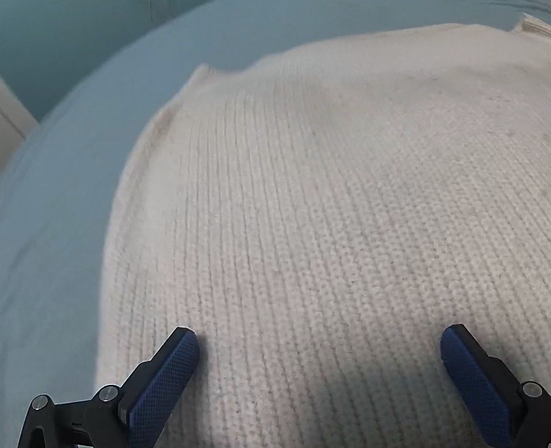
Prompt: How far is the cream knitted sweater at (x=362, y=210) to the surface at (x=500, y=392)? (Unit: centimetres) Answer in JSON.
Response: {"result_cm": 9.5}

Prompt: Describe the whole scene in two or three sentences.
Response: A cream, finely ribbed piece of fabric lies spread over a plain blue-grey surface, filling most of the view. Two dark blue gripper fingertips with black mounts and metal screws reach in from the bottom left and bottom right.

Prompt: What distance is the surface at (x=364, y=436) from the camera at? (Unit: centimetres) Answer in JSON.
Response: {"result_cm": 7.7}

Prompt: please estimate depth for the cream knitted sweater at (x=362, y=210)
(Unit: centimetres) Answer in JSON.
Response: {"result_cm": 12.8}

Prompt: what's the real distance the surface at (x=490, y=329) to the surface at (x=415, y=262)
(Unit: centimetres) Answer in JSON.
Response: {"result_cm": 4.1}

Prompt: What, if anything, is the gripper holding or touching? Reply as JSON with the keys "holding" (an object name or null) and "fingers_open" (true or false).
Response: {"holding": null, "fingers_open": true}

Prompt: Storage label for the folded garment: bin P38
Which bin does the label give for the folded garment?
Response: The label gives bin P38 for the folded garment.

